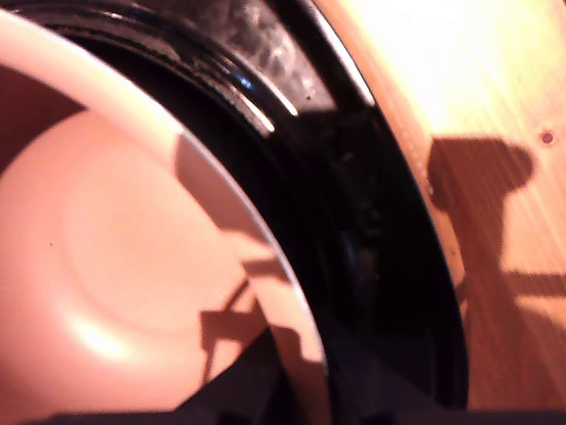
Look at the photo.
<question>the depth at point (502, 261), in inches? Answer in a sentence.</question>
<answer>Point (502, 261) lies at roughly 11.7in from the camera.</answer>
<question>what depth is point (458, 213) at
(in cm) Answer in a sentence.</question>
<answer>In camera coordinates, point (458, 213) has a depth of 29.9cm.</answer>
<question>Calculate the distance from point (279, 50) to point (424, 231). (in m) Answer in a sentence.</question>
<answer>Point (279, 50) and point (424, 231) are 0.065m apart.</answer>
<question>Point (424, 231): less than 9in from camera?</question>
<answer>yes</answer>
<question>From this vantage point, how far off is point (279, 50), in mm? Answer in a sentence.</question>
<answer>Looking through the camera, point (279, 50) is about 132mm away.</answer>
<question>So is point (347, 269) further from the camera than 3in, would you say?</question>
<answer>yes</answer>
